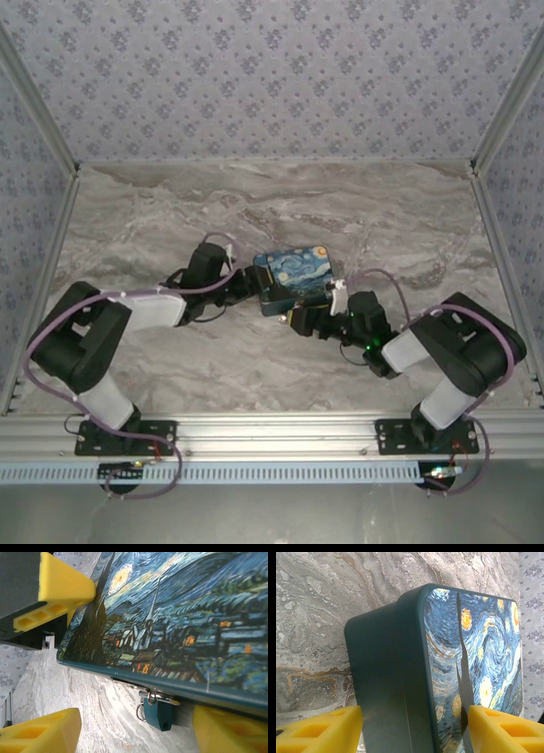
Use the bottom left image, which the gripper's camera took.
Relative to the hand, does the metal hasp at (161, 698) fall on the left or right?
right
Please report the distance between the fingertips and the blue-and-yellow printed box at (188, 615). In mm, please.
approx. 65 mm
